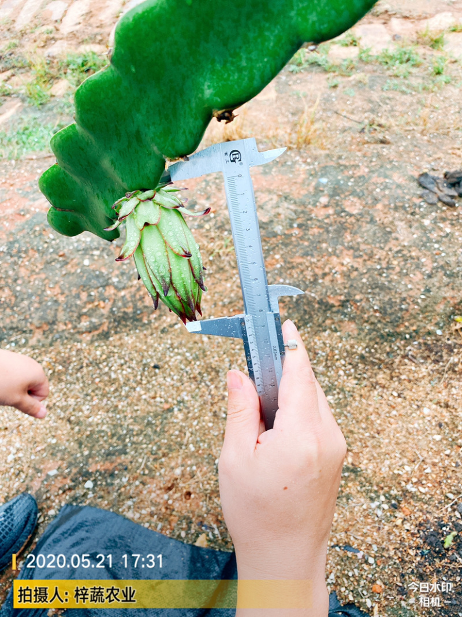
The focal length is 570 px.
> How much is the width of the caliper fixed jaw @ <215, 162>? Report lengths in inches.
0.5 in wide.
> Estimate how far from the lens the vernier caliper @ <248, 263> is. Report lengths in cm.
It's about 31.5 cm away.
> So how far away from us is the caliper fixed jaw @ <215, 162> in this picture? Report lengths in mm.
Estimated at 300 mm.
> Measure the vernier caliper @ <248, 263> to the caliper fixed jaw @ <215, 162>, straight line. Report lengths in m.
0.057 m or so.
